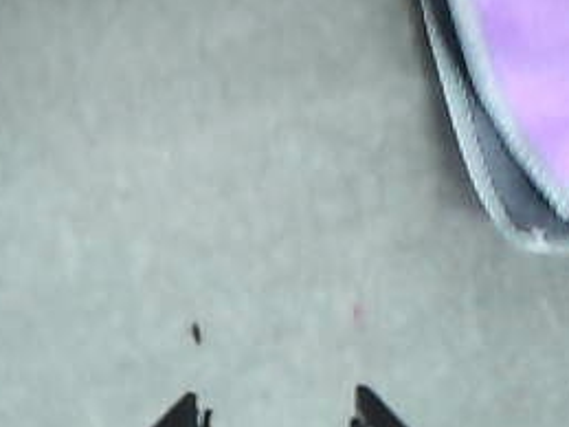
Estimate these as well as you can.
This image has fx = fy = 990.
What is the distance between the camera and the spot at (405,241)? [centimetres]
27.1cm
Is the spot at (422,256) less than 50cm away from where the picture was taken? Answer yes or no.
Yes
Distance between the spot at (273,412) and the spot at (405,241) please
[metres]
0.058m
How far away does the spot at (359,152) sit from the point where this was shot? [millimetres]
265mm
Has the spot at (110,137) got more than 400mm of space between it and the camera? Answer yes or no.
No
